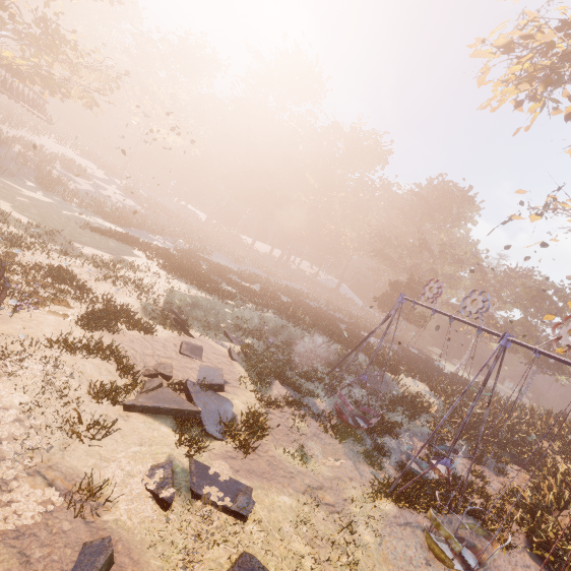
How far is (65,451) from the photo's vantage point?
6.77 metres

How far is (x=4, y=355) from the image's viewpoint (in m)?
8.08

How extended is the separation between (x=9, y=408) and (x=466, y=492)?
1561 cm

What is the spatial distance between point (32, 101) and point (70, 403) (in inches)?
1496

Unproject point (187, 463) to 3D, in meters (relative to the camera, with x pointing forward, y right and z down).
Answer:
(7.94, -2.28, 4.19)

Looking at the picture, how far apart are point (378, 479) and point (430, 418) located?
10.5 meters

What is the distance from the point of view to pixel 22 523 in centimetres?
530

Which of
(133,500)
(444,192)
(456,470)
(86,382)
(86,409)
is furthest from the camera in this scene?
(444,192)

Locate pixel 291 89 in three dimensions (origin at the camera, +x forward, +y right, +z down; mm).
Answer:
(61192, 1250, -37597)

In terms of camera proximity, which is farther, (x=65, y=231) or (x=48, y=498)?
(x=65, y=231)

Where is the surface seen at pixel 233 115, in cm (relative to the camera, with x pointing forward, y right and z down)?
(6042, -961, -3195)

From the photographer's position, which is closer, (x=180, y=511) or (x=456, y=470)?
(x=180, y=511)

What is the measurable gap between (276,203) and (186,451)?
175 feet

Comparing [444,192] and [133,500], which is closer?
[133,500]

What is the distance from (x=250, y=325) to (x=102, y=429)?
46.8ft

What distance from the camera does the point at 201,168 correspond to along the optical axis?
6574 cm

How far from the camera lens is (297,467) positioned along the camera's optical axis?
9664mm

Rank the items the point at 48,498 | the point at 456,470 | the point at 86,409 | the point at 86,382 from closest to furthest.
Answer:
the point at 48,498, the point at 86,409, the point at 86,382, the point at 456,470

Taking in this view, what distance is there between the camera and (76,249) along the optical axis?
19686 millimetres

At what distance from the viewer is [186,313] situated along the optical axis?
1867cm

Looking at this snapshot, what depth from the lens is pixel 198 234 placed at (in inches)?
2071

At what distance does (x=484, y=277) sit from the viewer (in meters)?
48.6

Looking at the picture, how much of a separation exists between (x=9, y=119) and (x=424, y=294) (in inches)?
2103
